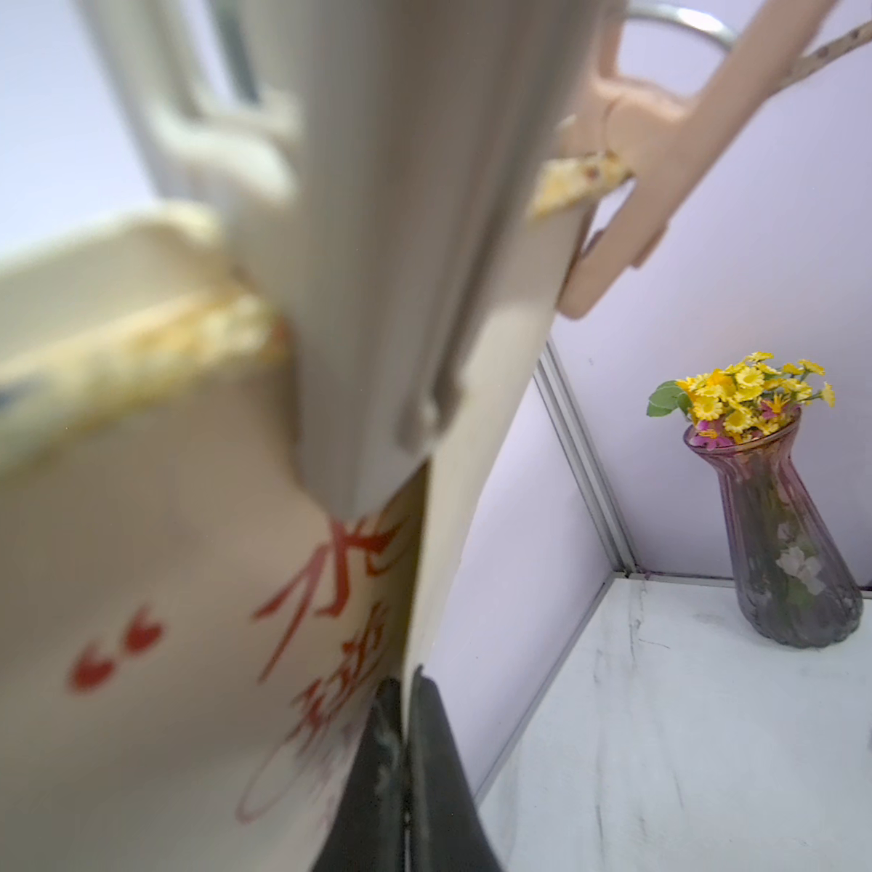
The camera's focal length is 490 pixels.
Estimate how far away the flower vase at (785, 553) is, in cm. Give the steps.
True size ≈ 20.9 cm
Opposite edges: (748, 441), (816, 647)
Apparent size = √((816 − 748)² + (647 − 441)²) = 217 px
Distance = focal length × true size ÷ apparent size = 490 × 20.9 ÷ 217 = 47.2 cm
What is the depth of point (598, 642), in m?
0.61
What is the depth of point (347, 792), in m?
0.07
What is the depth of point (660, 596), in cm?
62.4
